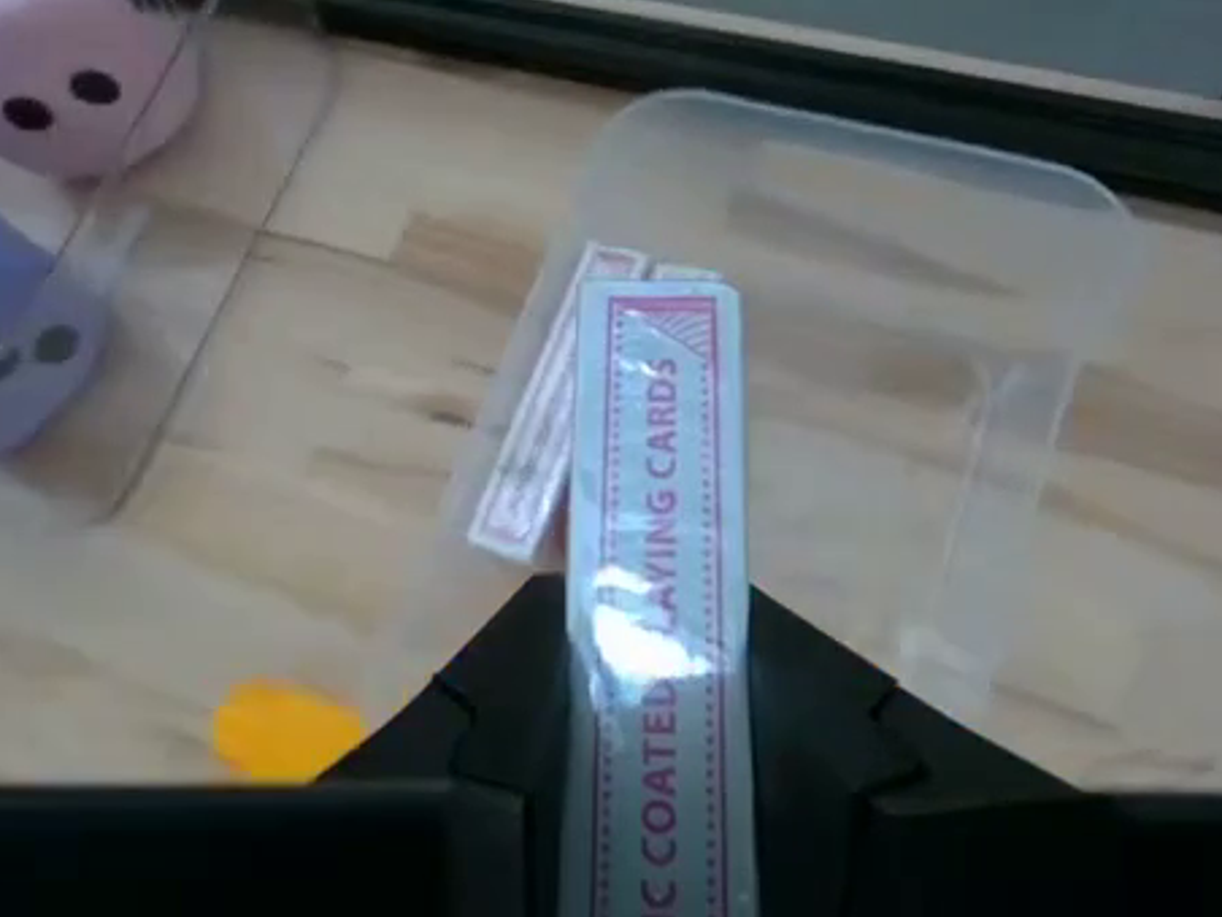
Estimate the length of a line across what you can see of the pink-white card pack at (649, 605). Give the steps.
Real span ≈ 1.8 cm
Edge pixels: (566, 605), (747, 605)
Apparent span = 747 - 566 = 181 px
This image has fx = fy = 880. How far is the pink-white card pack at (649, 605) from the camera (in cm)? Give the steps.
Depth = focal length * real span / apparent span = 880 * 1.8 / 181 = 8.8 cm
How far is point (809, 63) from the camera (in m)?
0.325
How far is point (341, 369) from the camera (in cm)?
32.9
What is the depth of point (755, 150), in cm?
33.1
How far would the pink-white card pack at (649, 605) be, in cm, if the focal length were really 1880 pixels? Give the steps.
Depth = focal length * real span / apparent span = 1880 * 1.8 / 181 = 18.7 cm
